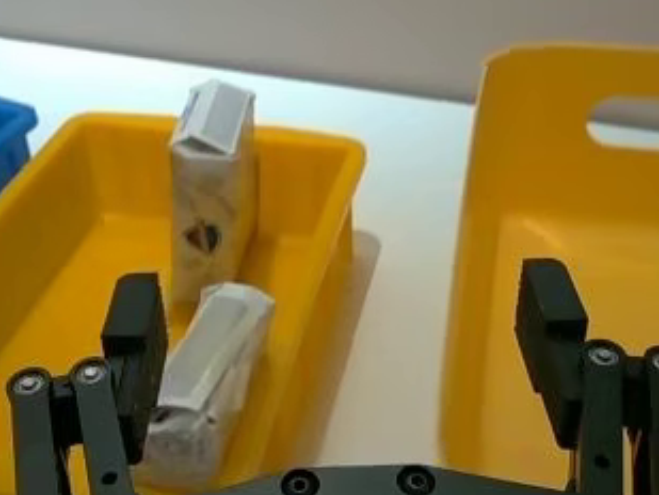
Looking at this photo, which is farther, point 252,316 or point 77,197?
point 77,197

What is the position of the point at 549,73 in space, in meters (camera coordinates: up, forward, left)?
(0.092, 0.437, -0.116)

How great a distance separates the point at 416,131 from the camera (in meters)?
0.594

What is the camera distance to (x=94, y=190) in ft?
1.660

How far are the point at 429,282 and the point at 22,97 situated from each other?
0.356 meters

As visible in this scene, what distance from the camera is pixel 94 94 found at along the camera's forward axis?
2.077ft

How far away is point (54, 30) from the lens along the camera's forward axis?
0.687 metres

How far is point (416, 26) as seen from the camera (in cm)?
59.2

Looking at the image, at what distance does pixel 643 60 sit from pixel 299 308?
0.216 m

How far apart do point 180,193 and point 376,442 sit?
151 mm

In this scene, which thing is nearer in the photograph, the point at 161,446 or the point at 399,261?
the point at 161,446

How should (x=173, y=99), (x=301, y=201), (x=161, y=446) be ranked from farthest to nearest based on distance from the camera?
(x=173, y=99) > (x=301, y=201) > (x=161, y=446)

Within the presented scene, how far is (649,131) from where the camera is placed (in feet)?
1.912

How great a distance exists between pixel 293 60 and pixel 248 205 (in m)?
0.228

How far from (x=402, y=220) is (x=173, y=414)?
272 mm

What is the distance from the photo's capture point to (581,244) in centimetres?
48.7

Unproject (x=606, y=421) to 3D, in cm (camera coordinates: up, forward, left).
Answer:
(-2.9, 14.7, -4.7)

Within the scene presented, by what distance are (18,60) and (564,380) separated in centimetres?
62.2

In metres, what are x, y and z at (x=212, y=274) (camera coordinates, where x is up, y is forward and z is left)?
(-0.013, 0.445, 0.062)

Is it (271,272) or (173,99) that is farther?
(173,99)

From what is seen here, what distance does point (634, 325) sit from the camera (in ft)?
1.455

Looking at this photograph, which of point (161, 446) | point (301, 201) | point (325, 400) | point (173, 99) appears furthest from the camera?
point (173, 99)

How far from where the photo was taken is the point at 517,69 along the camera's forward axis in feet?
1.435
